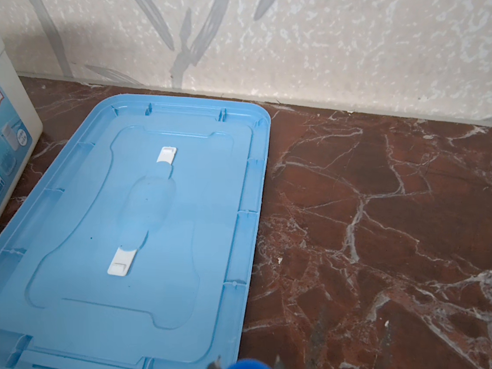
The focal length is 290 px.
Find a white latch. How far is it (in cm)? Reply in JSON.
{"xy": [121, 263], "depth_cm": 27.8}
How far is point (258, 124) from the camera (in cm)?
39.1
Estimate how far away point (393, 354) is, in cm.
23.3
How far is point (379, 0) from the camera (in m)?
0.35
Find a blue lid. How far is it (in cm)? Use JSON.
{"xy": [101, 300], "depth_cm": 26.0}
